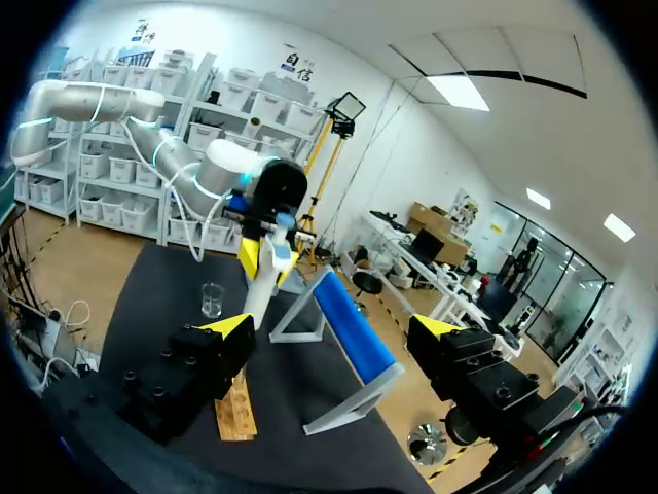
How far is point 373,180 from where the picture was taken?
2.887m

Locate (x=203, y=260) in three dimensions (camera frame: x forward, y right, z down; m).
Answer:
(0.719, -0.497, 0.076)

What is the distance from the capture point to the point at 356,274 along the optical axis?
2088 millimetres

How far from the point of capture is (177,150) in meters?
0.379

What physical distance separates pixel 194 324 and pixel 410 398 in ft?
5.357

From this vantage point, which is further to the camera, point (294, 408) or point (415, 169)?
point (415, 169)

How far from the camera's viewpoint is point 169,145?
37.3cm

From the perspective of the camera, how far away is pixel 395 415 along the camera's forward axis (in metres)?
1.124

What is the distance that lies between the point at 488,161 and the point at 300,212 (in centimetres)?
362.7

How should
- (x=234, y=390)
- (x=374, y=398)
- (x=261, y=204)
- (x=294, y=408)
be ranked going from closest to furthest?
1. (x=261, y=204)
2. (x=234, y=390)
3. (x=374, y=398)
4. (x=294, y=408)

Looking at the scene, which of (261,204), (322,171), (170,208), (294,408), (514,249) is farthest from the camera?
(514,249)

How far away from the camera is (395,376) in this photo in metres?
0.279

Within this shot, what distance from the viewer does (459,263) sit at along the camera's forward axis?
3.338 m

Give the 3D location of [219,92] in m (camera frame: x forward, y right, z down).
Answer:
(1.438, -1.044, -1.363)

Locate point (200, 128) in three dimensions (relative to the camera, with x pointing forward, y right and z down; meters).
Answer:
(1.351, -1.078, -0.917)

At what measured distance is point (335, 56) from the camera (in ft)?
6.007

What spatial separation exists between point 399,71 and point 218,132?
2.121 meters

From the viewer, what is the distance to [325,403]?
428 mm

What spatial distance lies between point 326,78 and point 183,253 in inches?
91.47

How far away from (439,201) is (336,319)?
3.873 meters

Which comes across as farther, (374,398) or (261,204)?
(374,398)

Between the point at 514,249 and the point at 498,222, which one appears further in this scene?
the point at 498,222

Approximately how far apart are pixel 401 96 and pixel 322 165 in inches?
59.47
